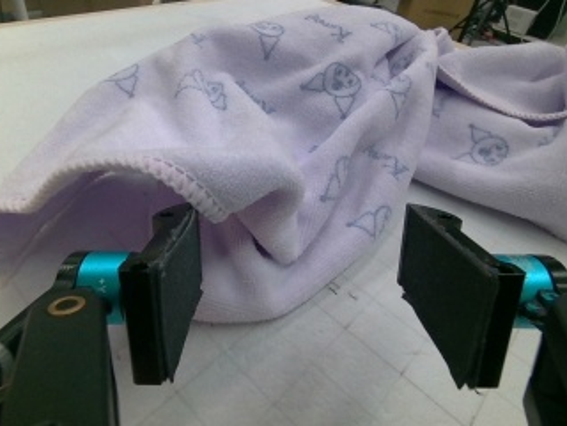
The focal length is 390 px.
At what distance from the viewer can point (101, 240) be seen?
0.15 metres

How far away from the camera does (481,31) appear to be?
2656 mm

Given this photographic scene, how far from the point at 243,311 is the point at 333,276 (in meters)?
0.04

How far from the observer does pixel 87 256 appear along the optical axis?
78 mm

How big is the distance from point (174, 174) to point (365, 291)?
99 mm

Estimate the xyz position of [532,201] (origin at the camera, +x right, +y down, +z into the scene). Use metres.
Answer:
(0.124, -0.006, 0.197)

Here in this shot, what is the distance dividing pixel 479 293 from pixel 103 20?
1.282ft

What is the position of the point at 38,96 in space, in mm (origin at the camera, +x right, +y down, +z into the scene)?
(-153, -72, 231)

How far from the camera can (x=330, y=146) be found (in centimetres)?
16.8

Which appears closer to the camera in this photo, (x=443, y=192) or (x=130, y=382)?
(x=130, y=382)

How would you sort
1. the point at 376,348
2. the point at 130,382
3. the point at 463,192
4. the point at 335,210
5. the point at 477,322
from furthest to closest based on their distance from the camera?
the point at 463,192 > the point at 335,210 > the point at 376,348 > the point at 130,382 > the point at 477,322

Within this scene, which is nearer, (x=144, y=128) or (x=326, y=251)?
(x=144, y=128)

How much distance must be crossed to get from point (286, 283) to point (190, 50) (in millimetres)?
108

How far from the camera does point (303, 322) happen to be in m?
0.14

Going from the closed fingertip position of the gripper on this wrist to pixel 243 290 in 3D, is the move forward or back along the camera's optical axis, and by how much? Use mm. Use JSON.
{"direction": "forward", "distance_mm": 22}

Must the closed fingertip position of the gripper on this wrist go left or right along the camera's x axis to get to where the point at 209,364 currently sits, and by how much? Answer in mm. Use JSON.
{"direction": "left", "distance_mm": 28}

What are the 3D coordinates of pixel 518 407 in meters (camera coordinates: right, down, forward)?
(0.079, 0.065, 0.132)

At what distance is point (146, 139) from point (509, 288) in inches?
4.07

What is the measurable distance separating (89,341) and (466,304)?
68 millimetres

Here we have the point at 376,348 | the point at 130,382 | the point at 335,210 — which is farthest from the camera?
the point at 335,210

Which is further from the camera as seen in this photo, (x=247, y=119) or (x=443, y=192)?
(x=443, y=192)

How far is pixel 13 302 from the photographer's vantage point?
0.422ft

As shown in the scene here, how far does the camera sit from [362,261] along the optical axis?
17.0 cm

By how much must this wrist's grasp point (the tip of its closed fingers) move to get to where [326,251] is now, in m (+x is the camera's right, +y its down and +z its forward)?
(0.014, 0.008, 0.045)

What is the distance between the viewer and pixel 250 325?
0.452 feet

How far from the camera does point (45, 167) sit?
0.11 meters

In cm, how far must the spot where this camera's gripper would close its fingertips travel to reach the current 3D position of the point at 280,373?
4.7
